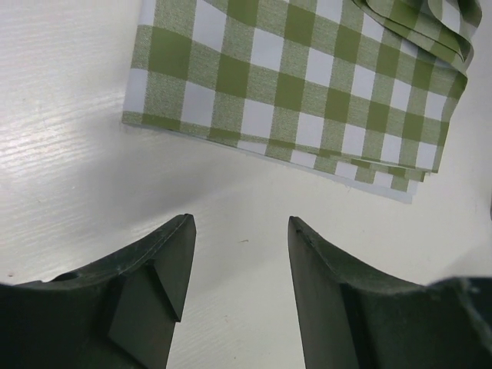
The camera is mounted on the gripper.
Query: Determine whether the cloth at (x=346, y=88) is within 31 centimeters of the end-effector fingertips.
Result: Yes
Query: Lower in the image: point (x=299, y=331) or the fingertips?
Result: Point (x=299, y=331)
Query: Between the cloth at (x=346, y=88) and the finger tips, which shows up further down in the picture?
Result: The finger tips
